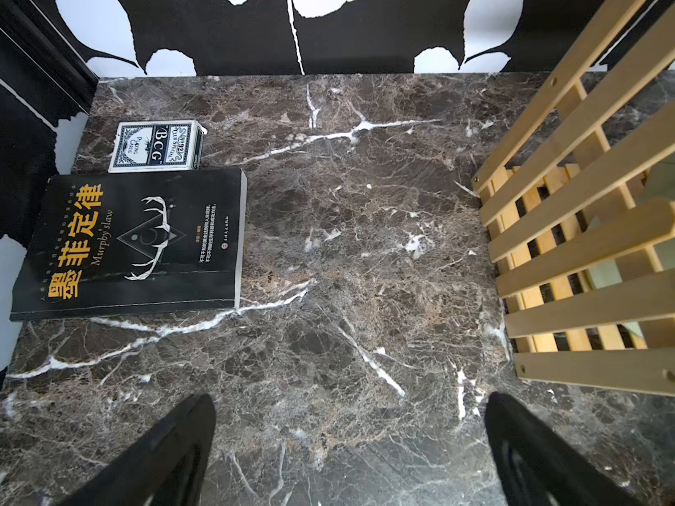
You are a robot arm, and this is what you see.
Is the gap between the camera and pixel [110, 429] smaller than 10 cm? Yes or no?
No

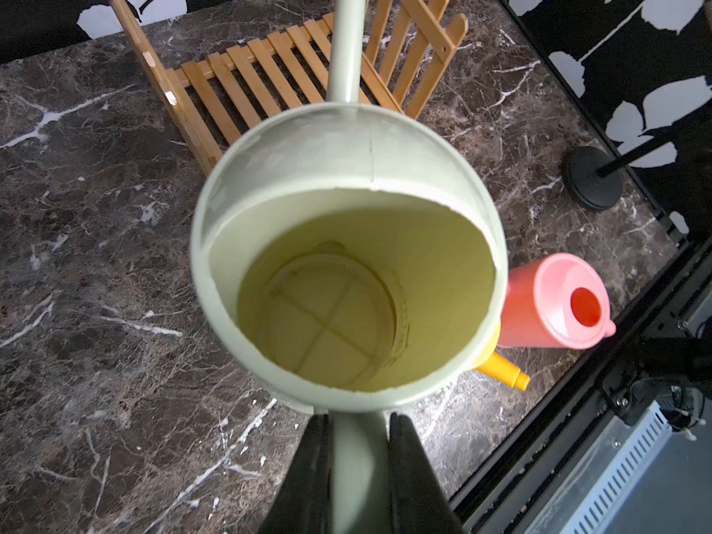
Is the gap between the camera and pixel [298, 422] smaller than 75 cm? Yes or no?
Yes

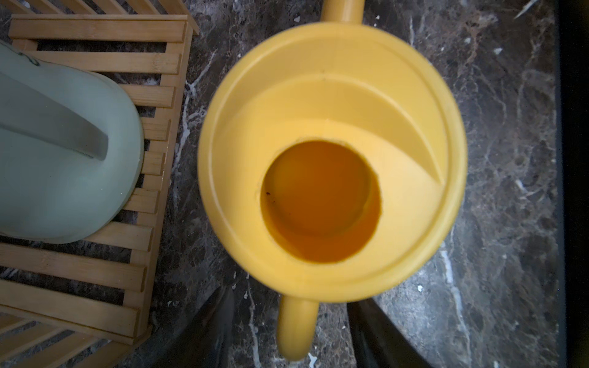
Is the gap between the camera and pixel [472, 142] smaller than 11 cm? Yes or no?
No

